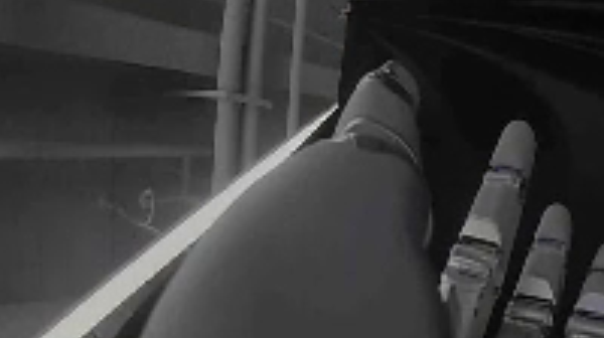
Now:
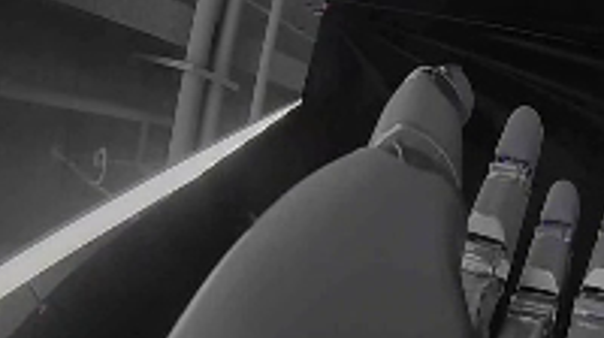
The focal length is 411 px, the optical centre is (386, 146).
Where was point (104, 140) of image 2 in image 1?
[148, 181]
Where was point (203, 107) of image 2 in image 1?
[241, 130]
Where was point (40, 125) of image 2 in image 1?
[84, 179]
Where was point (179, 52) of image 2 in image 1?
[210, 82]
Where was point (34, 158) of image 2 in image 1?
[82, 212]
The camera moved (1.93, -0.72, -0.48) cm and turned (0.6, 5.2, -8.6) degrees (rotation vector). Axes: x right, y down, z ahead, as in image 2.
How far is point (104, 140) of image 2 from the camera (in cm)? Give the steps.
In image 1: (148, 181)
Lens distortion: too large to triangulate
Depth by eye ≈ 201.1 cm
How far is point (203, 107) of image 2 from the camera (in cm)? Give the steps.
In image 1: (241, 130)
Lens distortion: too large to triangulate
Depth by eye ≈ 210.8 cm
